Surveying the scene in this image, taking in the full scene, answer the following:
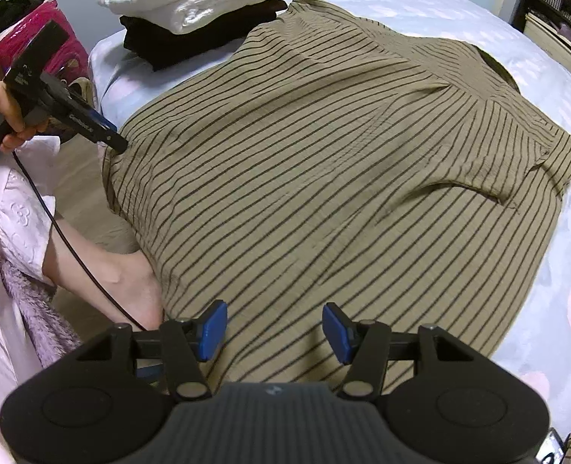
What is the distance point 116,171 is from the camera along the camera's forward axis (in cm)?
28.7

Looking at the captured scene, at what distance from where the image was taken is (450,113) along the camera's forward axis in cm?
29.4

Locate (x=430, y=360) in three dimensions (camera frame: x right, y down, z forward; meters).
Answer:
(0.039, 0.034, 0.063)

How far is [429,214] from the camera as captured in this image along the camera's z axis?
23.2cm

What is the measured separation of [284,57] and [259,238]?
25.6 centimetres

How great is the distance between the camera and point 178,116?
0.291m

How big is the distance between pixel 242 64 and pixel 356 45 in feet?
0.609

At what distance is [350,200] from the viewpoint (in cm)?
23.5

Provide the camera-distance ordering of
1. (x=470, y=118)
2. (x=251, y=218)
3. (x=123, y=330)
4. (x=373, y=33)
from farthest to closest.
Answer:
(x=373, y=33) → (x=470, y=118) → (x=251, y=218) → (x=123, y=330)

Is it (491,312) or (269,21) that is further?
(269,21)

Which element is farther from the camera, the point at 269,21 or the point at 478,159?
the point at 269,21

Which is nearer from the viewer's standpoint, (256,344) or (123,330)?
(123,330)

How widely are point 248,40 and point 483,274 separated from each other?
394mm

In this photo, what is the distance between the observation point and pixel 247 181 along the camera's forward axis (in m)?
0.249

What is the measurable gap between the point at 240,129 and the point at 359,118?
5.08 inches

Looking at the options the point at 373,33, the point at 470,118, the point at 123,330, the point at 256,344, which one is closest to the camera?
the point at 123,330

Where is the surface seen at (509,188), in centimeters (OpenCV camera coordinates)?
(25.2, -5.1, 24.1)

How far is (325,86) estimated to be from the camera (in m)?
0.300

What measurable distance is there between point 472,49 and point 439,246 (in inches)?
16.90

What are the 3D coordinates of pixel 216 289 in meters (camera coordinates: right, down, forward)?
(-0.052, 0.044, 0.207)

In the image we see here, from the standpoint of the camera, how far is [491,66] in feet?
1.126

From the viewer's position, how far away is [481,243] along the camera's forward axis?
8.64 inches

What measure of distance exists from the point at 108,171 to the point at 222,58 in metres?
0.242
